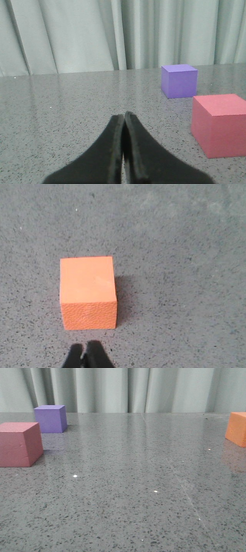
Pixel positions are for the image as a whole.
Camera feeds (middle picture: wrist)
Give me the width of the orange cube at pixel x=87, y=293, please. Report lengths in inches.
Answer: 2.3 inches.
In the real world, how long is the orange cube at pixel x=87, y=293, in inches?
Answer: 3.3 inches.
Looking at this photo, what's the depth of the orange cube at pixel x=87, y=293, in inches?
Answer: 11.7 inches.
